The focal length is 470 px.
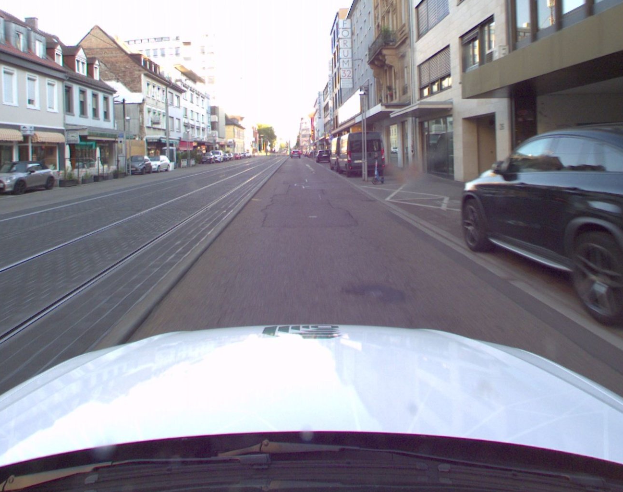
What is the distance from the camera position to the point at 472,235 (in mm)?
7155

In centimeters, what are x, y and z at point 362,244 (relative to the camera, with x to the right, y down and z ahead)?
(81, -7, 776)

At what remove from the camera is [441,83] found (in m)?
21.1

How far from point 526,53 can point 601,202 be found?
7.57 metres

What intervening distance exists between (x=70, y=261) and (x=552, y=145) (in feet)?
20.2

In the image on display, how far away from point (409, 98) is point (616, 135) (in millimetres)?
23113

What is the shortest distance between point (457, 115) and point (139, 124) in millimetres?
38807

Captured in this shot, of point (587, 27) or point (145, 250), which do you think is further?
point (587, 27)

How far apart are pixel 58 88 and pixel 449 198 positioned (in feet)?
94.3

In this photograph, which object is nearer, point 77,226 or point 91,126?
point 77,226

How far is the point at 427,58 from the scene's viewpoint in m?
22.4

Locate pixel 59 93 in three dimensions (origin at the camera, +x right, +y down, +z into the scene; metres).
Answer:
(-17.57, -10.33, 30.32)

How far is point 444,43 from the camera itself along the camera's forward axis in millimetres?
19837

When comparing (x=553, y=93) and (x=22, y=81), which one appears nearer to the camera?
(x=553, y=93)

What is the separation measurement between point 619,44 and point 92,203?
13781mm

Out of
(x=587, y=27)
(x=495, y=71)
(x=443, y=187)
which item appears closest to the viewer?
(x=587, y=27)

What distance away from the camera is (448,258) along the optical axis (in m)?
6.77

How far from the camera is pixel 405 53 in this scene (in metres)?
27.0

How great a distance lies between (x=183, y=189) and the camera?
17997mm

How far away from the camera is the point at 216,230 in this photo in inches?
344

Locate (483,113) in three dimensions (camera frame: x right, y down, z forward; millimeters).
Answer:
(6316, -4832, 16785)

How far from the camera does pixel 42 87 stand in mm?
28269

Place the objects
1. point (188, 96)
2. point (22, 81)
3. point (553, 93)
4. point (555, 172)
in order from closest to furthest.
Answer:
point (555, 172), point (553, 93), point (22, 81), point (188, 96)
